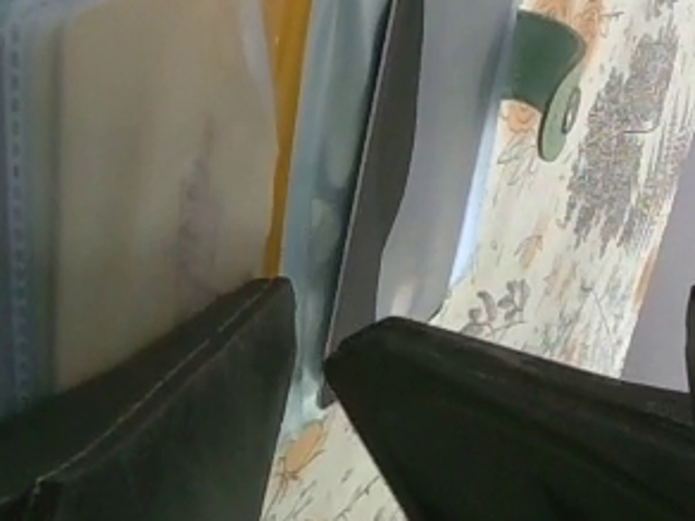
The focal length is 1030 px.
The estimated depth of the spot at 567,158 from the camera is 32.2 cm.
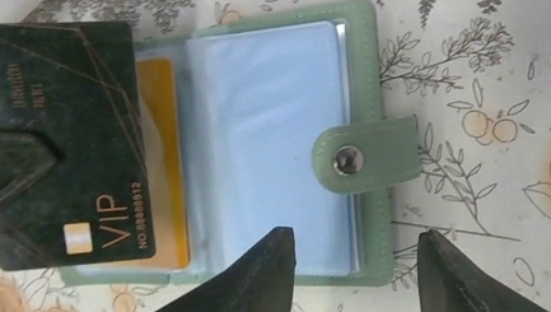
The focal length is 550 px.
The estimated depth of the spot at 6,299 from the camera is 29.4 cm.
